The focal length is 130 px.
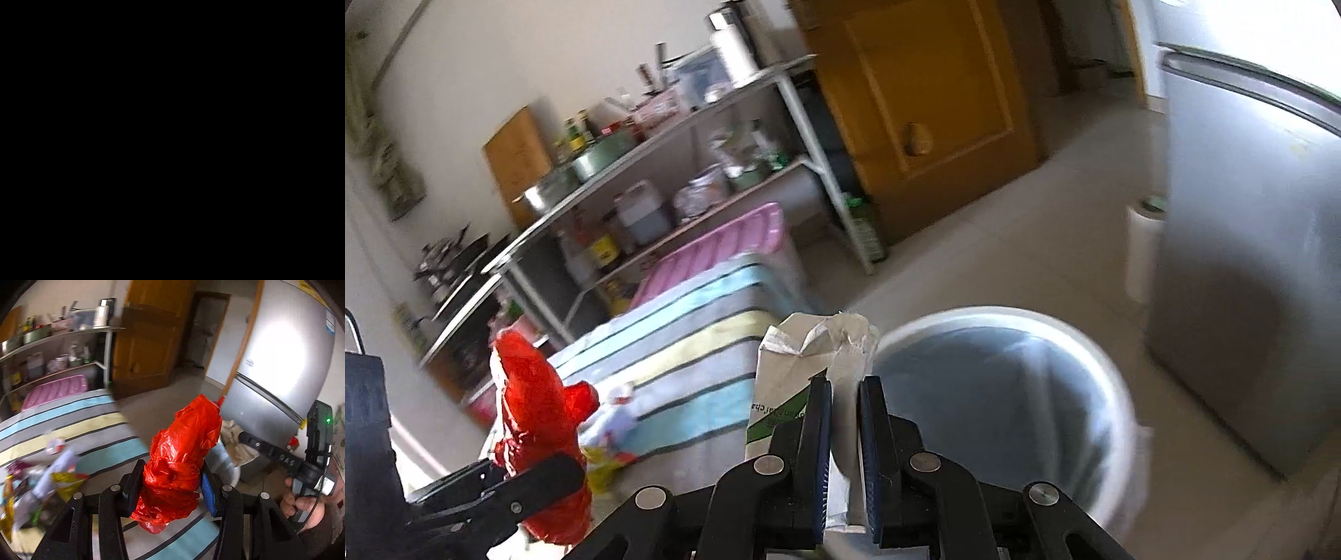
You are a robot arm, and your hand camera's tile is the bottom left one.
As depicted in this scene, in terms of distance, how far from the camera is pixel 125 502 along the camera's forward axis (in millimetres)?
64

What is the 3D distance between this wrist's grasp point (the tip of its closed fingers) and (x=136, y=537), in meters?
0.124

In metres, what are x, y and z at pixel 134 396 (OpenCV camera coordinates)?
(-0.390, -0.344, 1.375)

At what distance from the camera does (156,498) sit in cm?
8.3

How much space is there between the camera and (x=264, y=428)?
0.605 m

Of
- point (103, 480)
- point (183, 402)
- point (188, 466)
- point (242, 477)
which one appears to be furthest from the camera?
point (183, 402)

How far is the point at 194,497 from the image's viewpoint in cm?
8.9

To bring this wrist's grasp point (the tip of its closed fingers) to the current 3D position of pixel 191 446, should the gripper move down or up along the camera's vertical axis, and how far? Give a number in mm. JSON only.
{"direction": "up", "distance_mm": 22}

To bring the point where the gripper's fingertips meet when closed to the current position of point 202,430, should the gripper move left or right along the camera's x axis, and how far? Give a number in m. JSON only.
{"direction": "right", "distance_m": 0.023}

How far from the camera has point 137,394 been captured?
1.429 m

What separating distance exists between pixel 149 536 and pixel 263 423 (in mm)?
736

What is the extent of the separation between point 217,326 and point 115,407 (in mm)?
3787

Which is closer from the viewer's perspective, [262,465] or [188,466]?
[188,466]

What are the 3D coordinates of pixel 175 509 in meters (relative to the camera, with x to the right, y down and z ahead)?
(0.004, 0.058, 0.081)

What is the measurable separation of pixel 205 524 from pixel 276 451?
0.150 metres

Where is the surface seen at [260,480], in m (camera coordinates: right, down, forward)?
(0.768, 0.443, 0.875)

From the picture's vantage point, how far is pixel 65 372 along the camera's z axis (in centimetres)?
80.1

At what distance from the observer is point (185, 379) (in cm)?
220.8

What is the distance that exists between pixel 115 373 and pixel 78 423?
0.986m

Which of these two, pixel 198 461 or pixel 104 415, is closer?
pixel 198 461

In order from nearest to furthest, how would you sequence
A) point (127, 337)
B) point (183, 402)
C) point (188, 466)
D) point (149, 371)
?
point (188, 466) < point (127, 337) < point (149, 371) < point (183, 402)

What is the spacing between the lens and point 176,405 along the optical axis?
1.440 m

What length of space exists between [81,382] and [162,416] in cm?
77.2

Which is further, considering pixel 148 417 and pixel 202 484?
pixel 148 417

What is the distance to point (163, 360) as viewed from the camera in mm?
1379

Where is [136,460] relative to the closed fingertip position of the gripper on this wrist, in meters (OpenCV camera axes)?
(-0.063, 0.025, 0.102)

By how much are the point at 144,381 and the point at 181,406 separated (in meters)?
0.502
